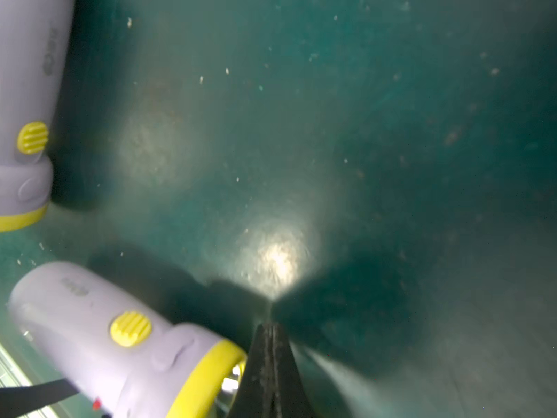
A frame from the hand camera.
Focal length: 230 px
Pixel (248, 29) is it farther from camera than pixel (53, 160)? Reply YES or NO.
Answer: NO.
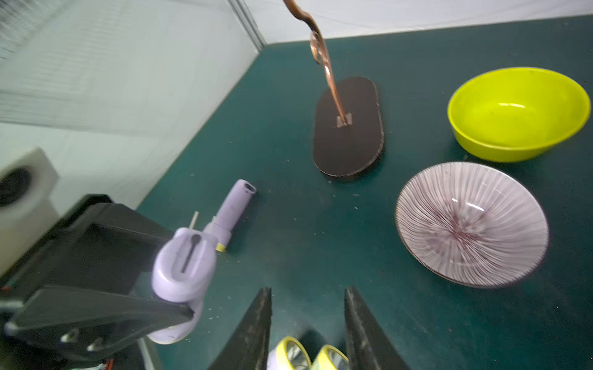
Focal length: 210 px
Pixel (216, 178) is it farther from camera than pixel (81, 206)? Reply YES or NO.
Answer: YES.
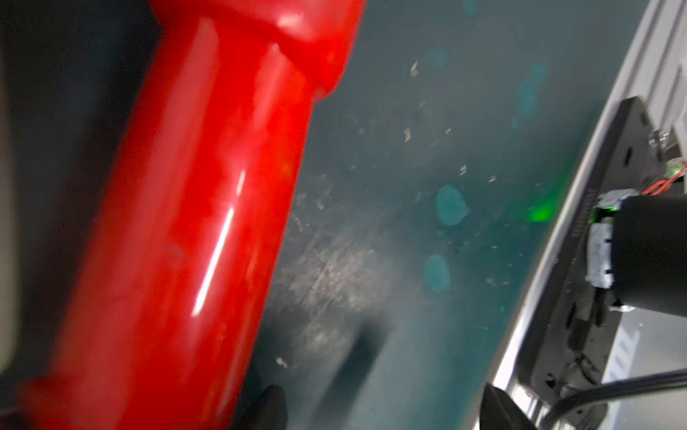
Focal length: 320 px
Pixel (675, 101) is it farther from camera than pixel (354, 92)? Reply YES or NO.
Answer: YES.
